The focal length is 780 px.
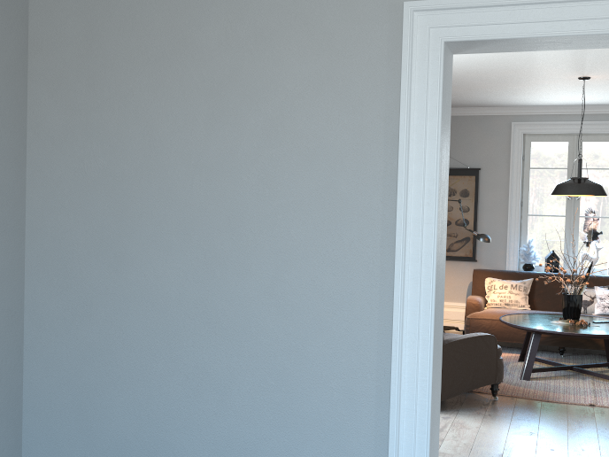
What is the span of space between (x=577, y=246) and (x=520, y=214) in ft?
2.44

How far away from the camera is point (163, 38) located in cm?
294

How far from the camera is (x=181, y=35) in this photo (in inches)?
115

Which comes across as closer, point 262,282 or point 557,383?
point 262,282

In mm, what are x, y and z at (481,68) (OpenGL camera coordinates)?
(1540, 1390, -6930)

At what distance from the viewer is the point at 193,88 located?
114 inches

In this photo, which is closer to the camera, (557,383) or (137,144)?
(137,144)

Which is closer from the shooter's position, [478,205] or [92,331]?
[92,331]

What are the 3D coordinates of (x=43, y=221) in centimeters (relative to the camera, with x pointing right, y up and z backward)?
(-105, 3, -312)

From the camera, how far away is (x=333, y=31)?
2734mm

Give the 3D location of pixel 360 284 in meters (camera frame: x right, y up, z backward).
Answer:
(0.19, -0.19, -2.72)

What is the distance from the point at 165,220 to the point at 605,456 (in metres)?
3.47

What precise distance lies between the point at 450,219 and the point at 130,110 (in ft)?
23.6

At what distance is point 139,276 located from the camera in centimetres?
299

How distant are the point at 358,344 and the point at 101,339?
104 centimetres

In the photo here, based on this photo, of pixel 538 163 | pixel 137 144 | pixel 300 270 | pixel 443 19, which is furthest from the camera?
pixel 538 163

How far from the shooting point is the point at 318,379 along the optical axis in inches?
109

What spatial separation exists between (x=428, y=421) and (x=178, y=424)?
95 centimetres

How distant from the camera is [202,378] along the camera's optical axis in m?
2.92

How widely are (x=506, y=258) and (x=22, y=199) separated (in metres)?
7.37

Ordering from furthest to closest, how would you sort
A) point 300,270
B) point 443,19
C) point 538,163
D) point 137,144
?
1. point 538,163
2. point 137,144
3. point 300,270
4. point 443,19

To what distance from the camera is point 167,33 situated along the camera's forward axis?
2932 millimetres

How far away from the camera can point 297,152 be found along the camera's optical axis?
2784 millimetres
